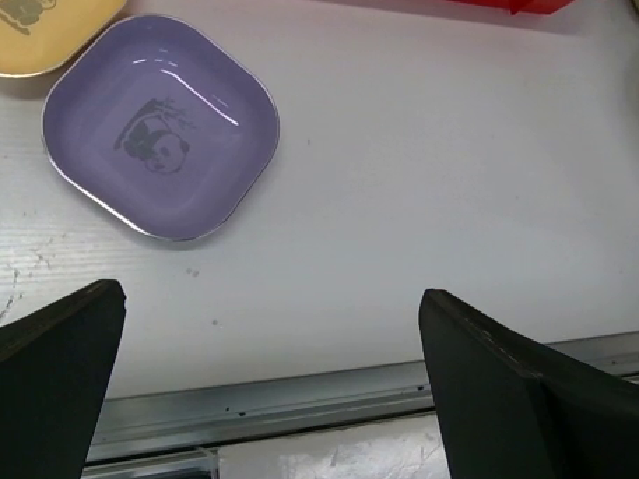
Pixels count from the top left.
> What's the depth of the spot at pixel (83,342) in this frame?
The spot at pixel (83,342) sits about 4.7 in away.
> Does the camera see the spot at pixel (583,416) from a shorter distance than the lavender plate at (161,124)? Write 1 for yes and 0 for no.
1
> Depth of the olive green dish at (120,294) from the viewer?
I don't see an olive green dish.
